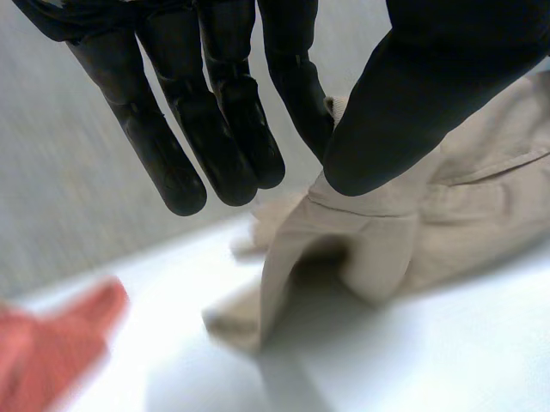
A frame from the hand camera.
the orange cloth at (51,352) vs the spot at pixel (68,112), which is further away the spot at pixel (68,112)
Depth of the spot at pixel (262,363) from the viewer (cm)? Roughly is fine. approximately 26 centimetres
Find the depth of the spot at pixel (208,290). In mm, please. approximately 397 millimetres
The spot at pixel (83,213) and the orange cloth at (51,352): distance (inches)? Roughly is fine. approximately 13 inches
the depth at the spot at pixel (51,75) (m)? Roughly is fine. approximately 0.53 metres
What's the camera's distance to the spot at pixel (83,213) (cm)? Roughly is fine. approximately 58 centimetres
